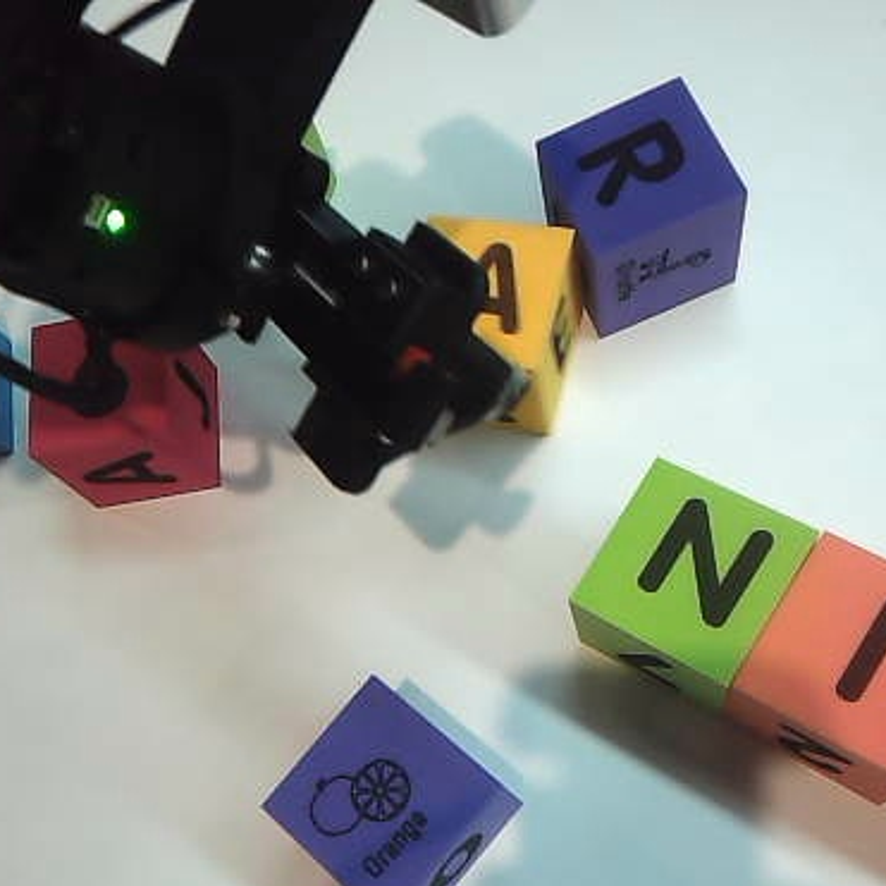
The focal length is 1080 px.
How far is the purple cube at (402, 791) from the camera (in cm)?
31.1
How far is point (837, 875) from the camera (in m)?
0.33
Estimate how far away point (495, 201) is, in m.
0.43
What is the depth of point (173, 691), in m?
0.40
